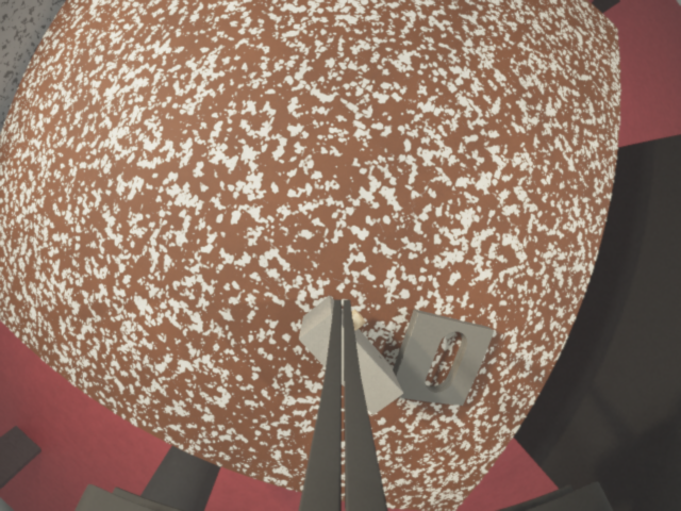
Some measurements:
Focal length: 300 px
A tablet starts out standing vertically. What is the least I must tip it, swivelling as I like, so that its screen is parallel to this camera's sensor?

84°.

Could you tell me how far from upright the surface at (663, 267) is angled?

0°.

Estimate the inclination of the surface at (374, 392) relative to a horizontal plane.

0°.

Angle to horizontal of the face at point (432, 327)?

0°.

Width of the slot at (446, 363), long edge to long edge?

26 millimetres.

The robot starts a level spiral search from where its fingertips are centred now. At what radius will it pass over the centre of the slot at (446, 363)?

114 millimetres.

